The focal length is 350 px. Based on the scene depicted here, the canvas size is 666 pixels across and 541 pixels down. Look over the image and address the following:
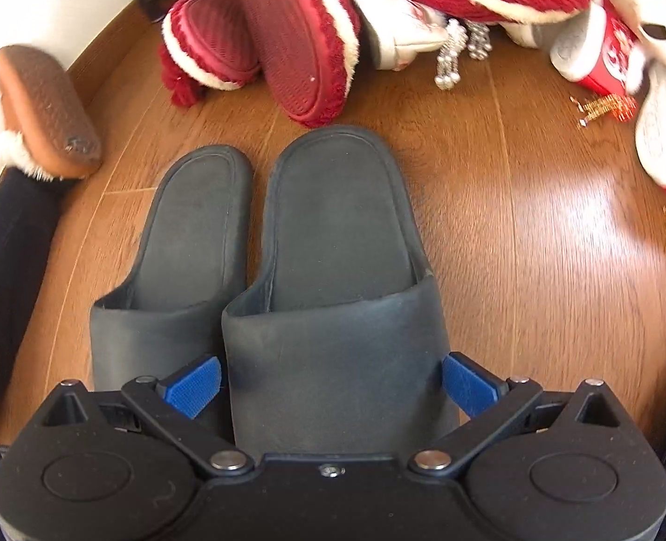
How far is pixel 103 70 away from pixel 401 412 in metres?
0.67

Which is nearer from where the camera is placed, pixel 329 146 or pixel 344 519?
pixel 344 519

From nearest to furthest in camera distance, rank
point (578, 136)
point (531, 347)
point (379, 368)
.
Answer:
point (379, 368)
point (531, 347)
point (578, 136)

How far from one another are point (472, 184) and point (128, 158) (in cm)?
34.9

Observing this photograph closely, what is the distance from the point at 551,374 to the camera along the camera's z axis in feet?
0.58

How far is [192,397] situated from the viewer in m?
0.10

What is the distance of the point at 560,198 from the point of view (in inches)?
8.58

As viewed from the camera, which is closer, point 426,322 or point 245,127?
point 426,322

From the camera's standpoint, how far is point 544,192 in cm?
22.2

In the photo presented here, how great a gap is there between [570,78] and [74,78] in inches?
26.29

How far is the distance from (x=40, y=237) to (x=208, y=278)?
261mm

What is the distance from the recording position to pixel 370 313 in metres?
0.13

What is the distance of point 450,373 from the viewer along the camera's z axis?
0.401 feet

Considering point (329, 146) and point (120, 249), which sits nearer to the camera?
point (329, 146)

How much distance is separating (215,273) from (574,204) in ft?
0.87

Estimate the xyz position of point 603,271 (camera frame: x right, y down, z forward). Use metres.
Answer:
(0.191, -0.001, 0.192)

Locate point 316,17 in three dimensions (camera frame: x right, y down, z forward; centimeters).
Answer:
(-1.1, -17.6, 19.5)

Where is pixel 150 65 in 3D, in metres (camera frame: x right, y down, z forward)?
(-0.280, -0.318, 0.415)

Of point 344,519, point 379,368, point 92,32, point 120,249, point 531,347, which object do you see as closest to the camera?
point 344,519

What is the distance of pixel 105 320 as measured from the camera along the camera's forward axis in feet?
0.54

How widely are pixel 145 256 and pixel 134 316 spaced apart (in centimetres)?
8.7

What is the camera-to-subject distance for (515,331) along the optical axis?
193 millimetres

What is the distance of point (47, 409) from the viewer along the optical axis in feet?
0.20
